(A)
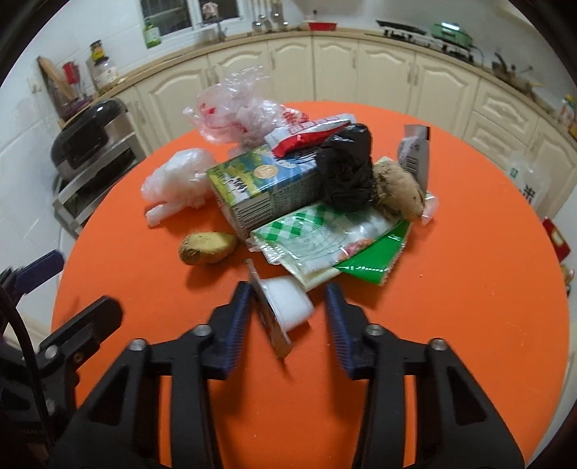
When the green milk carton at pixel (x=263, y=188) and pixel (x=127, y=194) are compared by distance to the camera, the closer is the green milk carton at pixel (x=263, y=188).
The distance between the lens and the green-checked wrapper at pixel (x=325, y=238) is 12.8cm.
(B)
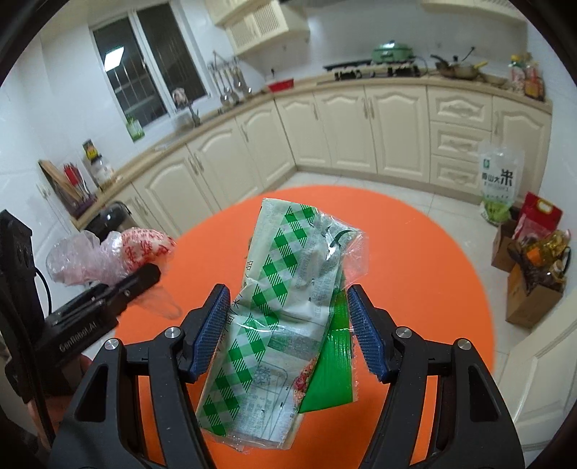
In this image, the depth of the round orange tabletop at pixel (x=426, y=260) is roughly 22.7cm.
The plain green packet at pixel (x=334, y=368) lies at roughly 8.9cm from the camera.
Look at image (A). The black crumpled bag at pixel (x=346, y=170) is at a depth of 11.9cm.
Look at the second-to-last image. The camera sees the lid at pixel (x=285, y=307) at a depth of 10.3cm.
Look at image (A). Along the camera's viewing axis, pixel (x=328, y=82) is 138.0cm out.
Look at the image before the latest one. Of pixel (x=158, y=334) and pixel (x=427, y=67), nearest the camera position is pixel (x=158, y=334).
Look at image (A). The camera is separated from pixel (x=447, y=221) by 14.6cm.
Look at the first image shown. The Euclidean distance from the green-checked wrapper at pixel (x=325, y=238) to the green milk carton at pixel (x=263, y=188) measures 4.6cm.
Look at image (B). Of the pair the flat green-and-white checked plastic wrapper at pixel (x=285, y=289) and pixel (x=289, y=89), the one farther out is pixel (x=289, y=89).
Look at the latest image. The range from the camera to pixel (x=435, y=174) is 116.8cm.
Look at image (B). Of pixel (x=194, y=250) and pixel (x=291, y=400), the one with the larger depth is pixel (x=194, y=250).
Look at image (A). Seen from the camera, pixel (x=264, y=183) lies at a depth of 12.9cm.
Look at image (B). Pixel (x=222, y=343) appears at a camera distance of 9.3cm.
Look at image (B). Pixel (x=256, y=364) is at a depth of 8.7cm.
